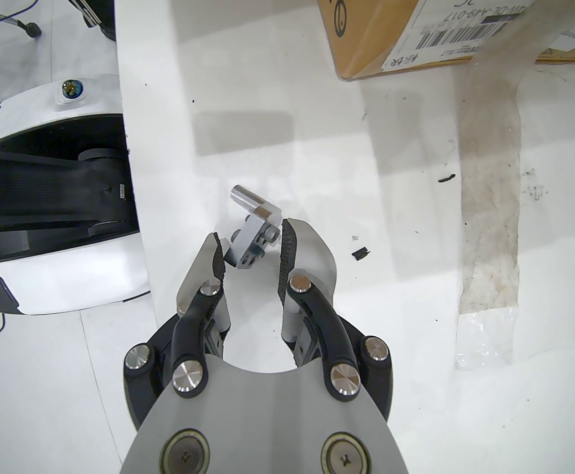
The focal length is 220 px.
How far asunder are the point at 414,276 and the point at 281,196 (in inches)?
4.11

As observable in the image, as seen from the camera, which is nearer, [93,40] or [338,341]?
[338,341]

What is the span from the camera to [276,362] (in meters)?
0.142

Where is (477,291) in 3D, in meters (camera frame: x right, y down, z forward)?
(0.142, 0.044, 0.139)

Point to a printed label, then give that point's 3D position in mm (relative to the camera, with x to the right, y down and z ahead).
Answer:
(454, 32), at (97, -106, 100)

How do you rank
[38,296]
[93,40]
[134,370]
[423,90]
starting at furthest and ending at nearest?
[93,40]
[38,296]
[423,90]
[134,370]

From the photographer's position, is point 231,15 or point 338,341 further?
point 231,15

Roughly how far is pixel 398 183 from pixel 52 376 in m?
1.220

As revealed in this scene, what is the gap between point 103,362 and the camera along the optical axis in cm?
72.6

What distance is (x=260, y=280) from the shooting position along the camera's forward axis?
141 mm

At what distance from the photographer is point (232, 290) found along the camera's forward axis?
14.2 centimetres

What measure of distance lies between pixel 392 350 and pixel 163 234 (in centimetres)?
17.3

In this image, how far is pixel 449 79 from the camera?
0.136 m

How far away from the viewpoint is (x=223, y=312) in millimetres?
86

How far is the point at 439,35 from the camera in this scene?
0.335 ft

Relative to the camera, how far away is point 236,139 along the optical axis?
0.458ft

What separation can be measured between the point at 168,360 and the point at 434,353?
0.551 ft

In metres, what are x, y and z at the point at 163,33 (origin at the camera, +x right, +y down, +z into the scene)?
(-0.076, -0.135, 0.139)
